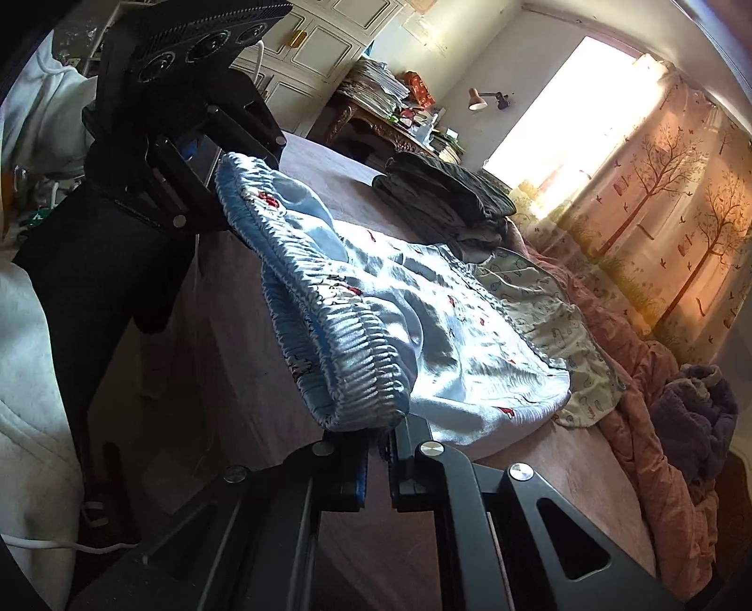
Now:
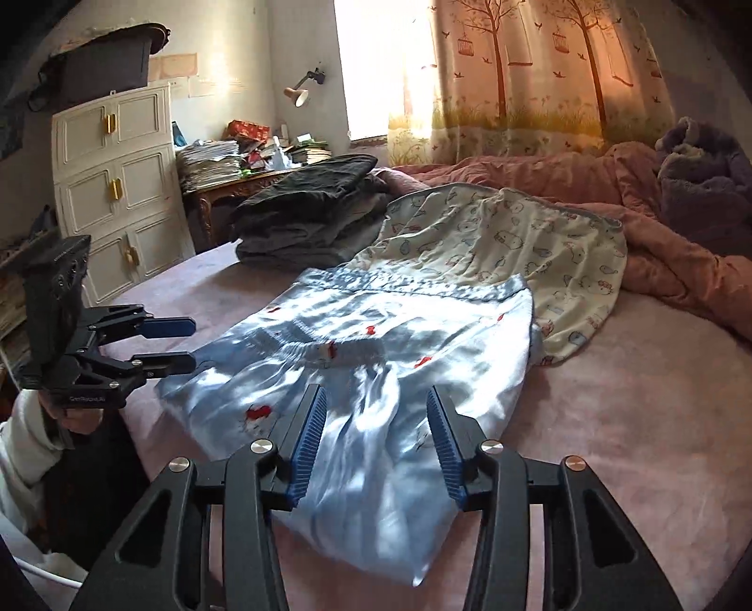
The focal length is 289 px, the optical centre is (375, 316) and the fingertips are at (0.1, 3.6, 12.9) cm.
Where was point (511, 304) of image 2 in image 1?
[557, 373]
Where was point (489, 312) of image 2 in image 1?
[543, 367]
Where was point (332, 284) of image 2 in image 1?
[458, 270]
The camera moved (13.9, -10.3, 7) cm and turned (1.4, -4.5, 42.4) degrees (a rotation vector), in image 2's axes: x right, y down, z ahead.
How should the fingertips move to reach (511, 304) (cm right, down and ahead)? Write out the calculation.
Match in image 1: (557, 373)
Lens distortion: too large to triangulate
Estimated depth ≈ 24.9 cm
Right of the camera ≈ 12.6 cm
Down from the camera ≈ -1.2 cm
From the fingertips = (right, down, depth) - fingertips = (12.6, -1.2, 24.9) - (0.1, 3.6, 12.9) = (12.5, -4.8, 12.0) cm
Between the fingers? no
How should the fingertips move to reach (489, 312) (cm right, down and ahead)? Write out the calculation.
Match in image 1: (543, 367)
Lens distortion: too large to triangulate
Estimated depth ≈ 25.7 cm
Right of the camera ≈ 10.6 cm
Down from the camera ≈ -0.4 cm
From the fingertips = (right, down, depth) - fingertips = (10.6, -0.4, 25.7) - (0.1, 3.6, 12.9) = (10.5, -4.0, 12.8) cm
Between the fingers? no
